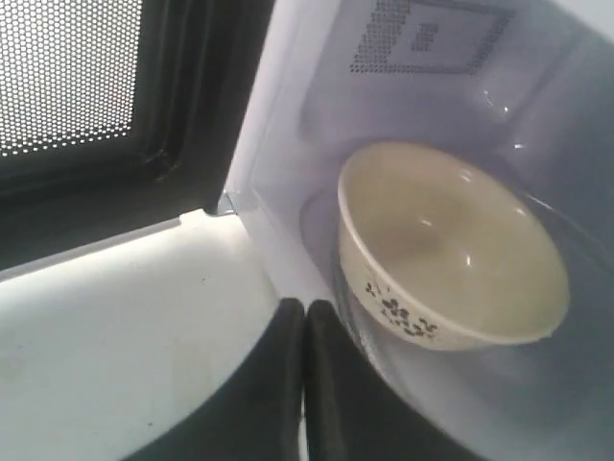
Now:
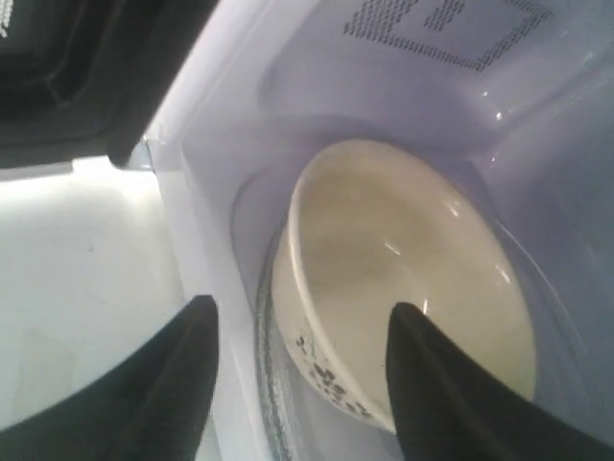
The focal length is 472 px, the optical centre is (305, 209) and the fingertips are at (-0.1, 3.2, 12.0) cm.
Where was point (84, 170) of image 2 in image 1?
[188, 222]
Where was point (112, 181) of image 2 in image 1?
[208, 227]
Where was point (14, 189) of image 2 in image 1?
[144, 243]
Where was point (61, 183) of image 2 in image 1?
[174, 235]
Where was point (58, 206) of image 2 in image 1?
[175, 250]
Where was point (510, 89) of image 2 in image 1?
[504, 83]
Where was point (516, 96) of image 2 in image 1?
[511, 87]
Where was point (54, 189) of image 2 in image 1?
[169, 240]
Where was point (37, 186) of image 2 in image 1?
[159, 239]
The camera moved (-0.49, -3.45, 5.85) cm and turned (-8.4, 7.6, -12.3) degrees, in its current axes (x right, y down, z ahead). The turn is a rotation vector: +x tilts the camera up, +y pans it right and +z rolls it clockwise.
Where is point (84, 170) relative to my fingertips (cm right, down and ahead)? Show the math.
In image 1: (188, 222)
Lens distortion: small
With the camera's turn undone = (188, 222) rotated by (8.4, -7.6, 12.3) degrees = (125, 118)
Shift in y = 118 − 170 = -52 px
Pixels from centre = 118 − 209 = -91 px
Depth = (focal length × move down − pixels from centre × move ahead) ÷ shift = (472 × (-3.45) − (-91) × 5.85) ÷ (-52) = (-1628.4 − (-532.35)) ÷ (-52) = -1096.05 ÷ (-52) = 21.1 cm
Right of the camera = (x − centre x) × depth ÷ focal length = (84 − 305) × 21.1 ÷ 472 = -9.9 cm
Down from the camera = (y − centre y) × depth ÷ focal length = (170 − 209) × 21.1 ÷ 472 = -1.7 cm
Offset = (right, down, depth) − fingertips = (-9.9, -1.7, 21.1) − (-0.1, 3.2, 12.0) = (-9.8, -4.9, 9.1) cm
If I closed now, would that point be between the fingertips? no
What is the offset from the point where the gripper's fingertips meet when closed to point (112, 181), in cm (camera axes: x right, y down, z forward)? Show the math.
In image 1: (208, 227)
Lens distortion: small
With the camera's turn undone = (208, 227) rotated by (8.4, -7.6, 12.3) degrees = (146, 128)
Shift in y = 128 − 181 = -53 px
Pixels from centre = 128 − 209 = -81 px
Depth = (focal length × move down − pixels from centre × move ahead) ÷ shift = (472 × (-3.45) − (-81) × 5.85) ÷ (-53) = (-1628.4 − (-473.85)) ÷ (-53) = -1154.55 ÷ (-53) = 21.8 cm
Right of the camera = (x − centre x) × depth ÷ focal length = (112 − 305) × 21.8 ÷ 472 = -8.9 cm
Down from the camera = (y − centre y) × depth ÷ focal length = (181 − 209) × 21.8 ÷ 472 = -1.3 cm
Offset = (right, down, depth) − fingertips = (-8.9, -1.3, 21.8) − (-0.1, 3.2, 12.0) = (-8.8, -4.5, 9.8) cm
If I closed now, would that point be between the fingertips? no
